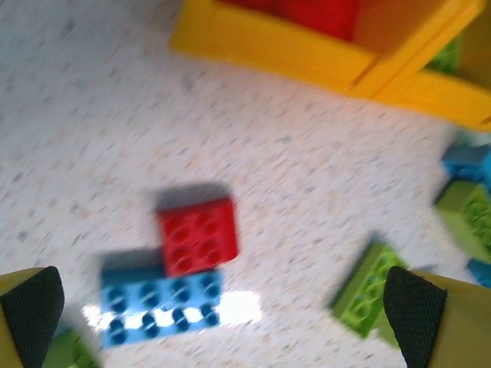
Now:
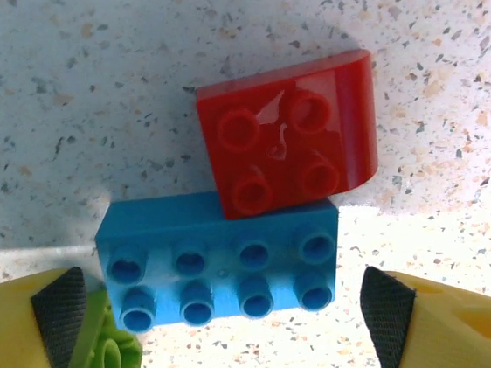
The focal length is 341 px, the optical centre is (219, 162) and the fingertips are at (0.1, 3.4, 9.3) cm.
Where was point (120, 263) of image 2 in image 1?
[112, 303]
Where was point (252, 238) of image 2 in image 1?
[182, 286]
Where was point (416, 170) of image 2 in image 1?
[260, 253]
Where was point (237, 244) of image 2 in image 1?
[175, 289]
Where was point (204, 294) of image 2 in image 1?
[154, 321]
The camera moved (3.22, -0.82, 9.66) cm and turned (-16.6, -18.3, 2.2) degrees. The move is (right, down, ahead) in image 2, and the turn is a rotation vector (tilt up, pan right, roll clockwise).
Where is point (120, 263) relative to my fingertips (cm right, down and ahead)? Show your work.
Match in image 1: (112, 303)
Lens distortion: small
With the camera's turn undone = (112, 303) rotated by (16.6, 18.3, -2.2) degrees = (231, 194)
Parallax in x = 231 - 120 = 111 px
Pixels from centre = 231 - 219 = 12 px
Depth = (focal length × move right - pixels from centre × move ahead) / parallax = (341 × 3.22 - 12 × 9.66) / 111 = (1098.02 - 115.92) / 111 = 982.1 / 111 = 8.8 cm
Right of the camera = (x - centre x) × depth / focal length = (120 - 219) × 8.8 / 341 = -2.6 cm
Down from the camera = (y - centre y) × depth / focal length = (263 - 162) × 8.8 / 341 = 2.6 cm
From the fingertips = (right, down, depth) - fingertips = (-2.6, 2.6, 8.8) - (0.1, 3.4, 9.3) = (-2.7, -0.8, -0.5) cm
Would closing now pinch that exact spot? maybe
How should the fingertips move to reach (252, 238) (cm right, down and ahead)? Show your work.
Match in image 1: (182, 286)
Lens distortion: small
With the camera's turn undone = (182, 286) rotated by (16.6, 18.3, -2.2) degrees = (295, 182)
Parallax in y = 182 - 238 = -56 px
Pixels from centre = 182 - 162 = 20 px
Depth = (focal length × move down - pixels from centre × move ahead) / parallax = (341 × (-0.82) - 20 × 9.66) / (-56) = (-279.62 - 193.2) / (-56) = -472.82 / (-56) = 8.4 cm
Right of the camera = (x - centre x) × depth / focal length = (252 - 219) × 8.4 / 341 = 0.8 cm
Down from the camera = (y - centre y) × depth / focal length = (238 - 162) × 8.4 / 341 = 1.9 cm
From the fingertips = (right, down, depth) - fingertips = (0.8, 1.9, 8.4) - (0.1, 3.4, 9.3) = (0.7, -1.5, -0.9) cm
Would closing now pinch that exact spot? maybe
